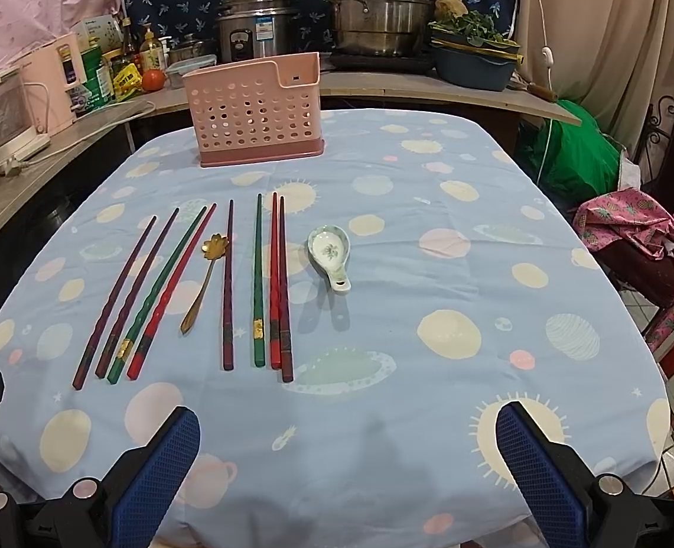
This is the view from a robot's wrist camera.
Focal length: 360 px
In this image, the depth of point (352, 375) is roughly 233 millimetres.
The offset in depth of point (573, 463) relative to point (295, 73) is -406 millimetres.
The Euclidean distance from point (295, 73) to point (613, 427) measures 550 millimetres.
